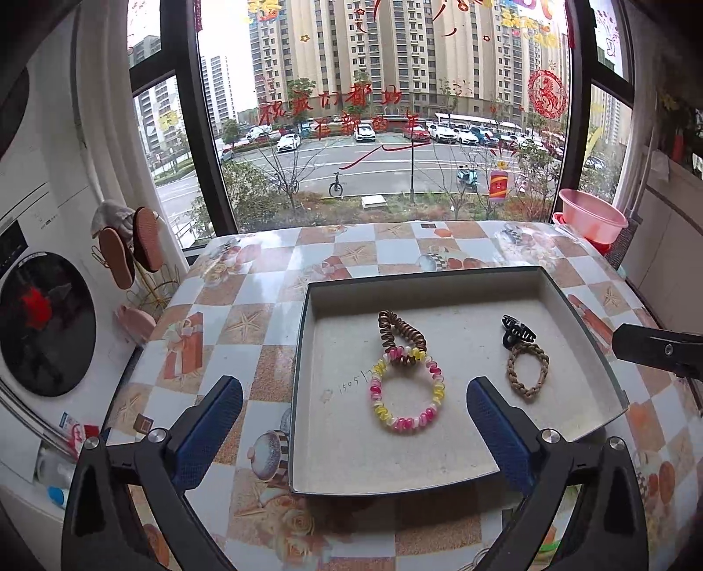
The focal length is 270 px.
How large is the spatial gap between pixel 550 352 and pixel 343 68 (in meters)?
1.090

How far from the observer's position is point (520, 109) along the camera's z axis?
806 mm

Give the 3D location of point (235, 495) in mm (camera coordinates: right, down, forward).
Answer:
(-95, 155, 159)

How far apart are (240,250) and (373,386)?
33.4 centimetres

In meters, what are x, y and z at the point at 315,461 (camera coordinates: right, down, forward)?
(-0.030, 0.124, 0.182)

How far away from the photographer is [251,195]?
111.0 centimetres

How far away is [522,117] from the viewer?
0.835m

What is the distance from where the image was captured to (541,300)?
0.928 ft

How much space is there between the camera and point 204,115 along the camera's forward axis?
0.788 meters

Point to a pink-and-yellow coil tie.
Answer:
(409,395)

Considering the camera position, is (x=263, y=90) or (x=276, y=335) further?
(x=263, y=90)

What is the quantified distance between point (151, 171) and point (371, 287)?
119.0 cm

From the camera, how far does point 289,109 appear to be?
33.38 inches

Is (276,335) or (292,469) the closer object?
(292,469)

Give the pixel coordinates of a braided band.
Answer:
(527,369)

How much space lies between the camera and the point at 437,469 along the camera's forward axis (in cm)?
16.8

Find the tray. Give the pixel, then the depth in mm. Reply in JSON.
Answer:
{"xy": [302, 352], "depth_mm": 232}

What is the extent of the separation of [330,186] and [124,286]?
0.931m

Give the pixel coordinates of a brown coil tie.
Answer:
(403,330)

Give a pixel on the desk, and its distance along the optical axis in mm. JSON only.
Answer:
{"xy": [246, 325], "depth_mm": 297}

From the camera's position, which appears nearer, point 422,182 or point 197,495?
point 197,495

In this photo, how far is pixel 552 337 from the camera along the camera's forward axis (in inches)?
9.59
